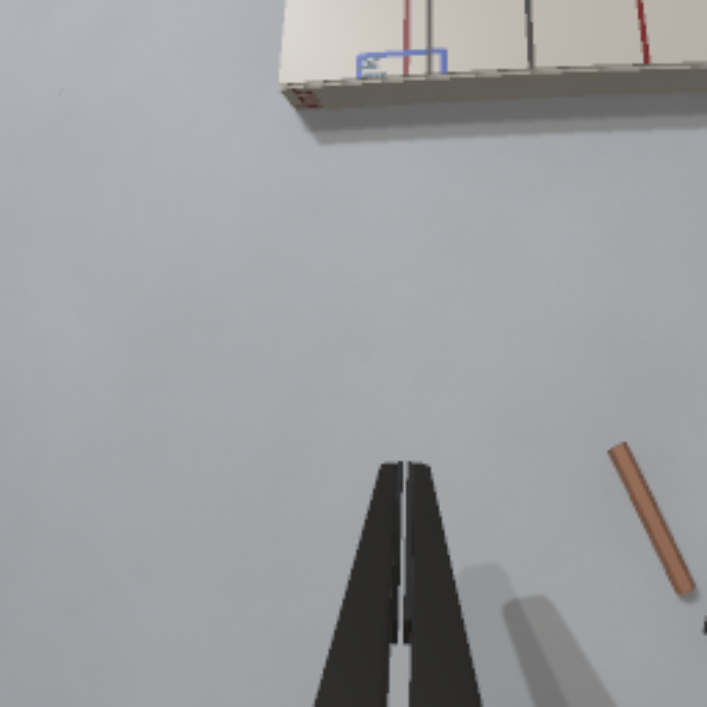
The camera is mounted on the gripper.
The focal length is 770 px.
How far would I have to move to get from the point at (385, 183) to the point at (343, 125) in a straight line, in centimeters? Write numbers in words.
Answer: Two centimetres.
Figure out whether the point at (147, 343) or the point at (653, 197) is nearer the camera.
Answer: The point at (653, 197).
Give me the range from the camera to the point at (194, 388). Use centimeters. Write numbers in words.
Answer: Nineteen centimetres.
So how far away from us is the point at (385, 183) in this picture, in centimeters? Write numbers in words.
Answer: Eighteen centimetres.
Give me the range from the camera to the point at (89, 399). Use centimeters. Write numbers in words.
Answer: Twenty centimetres.
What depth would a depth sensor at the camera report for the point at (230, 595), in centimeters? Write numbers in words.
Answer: Eighteen centimetres.
